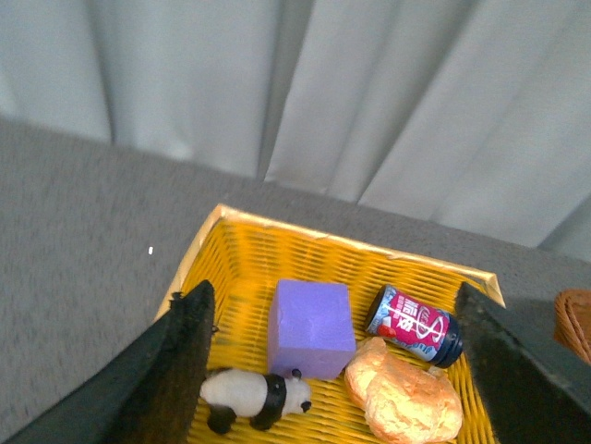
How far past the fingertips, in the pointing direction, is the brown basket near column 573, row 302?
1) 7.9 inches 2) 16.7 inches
1
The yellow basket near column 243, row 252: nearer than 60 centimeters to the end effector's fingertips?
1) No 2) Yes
2
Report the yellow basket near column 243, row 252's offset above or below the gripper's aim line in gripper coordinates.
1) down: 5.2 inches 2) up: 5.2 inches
1
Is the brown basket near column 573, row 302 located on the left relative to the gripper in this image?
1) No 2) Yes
1
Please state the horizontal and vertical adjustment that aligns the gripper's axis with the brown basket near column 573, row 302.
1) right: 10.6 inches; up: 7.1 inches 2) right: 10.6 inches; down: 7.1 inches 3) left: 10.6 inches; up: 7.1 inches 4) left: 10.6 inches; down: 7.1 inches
2
